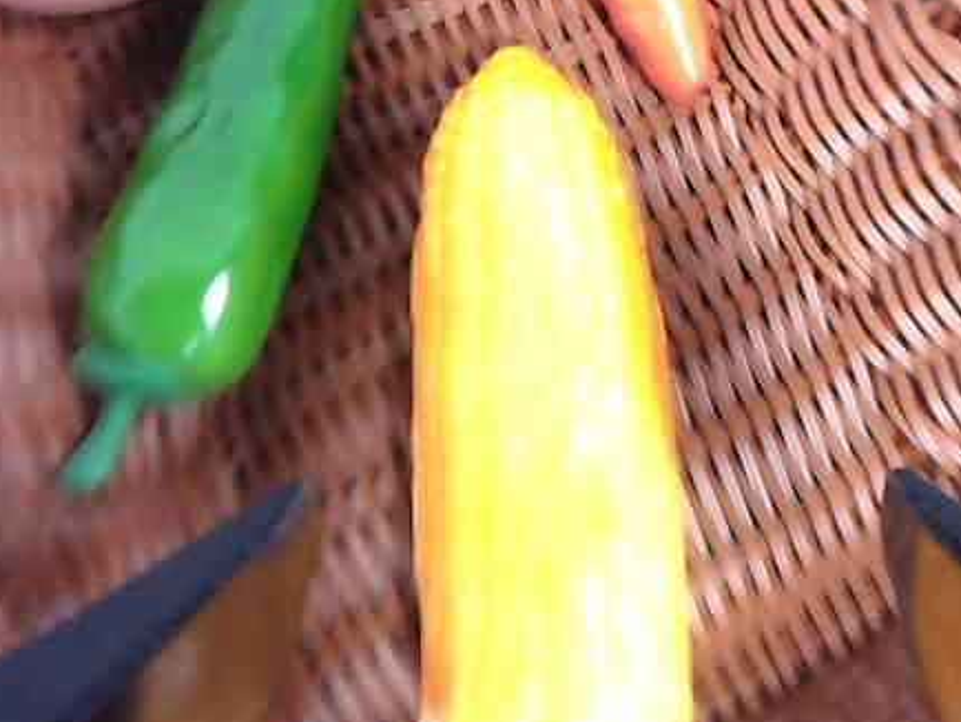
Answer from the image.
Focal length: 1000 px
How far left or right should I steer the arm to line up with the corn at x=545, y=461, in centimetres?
Approximately 1.0 centimetres to the left.

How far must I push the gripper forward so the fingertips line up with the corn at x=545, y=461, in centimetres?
Something like 3.5 centimetres.

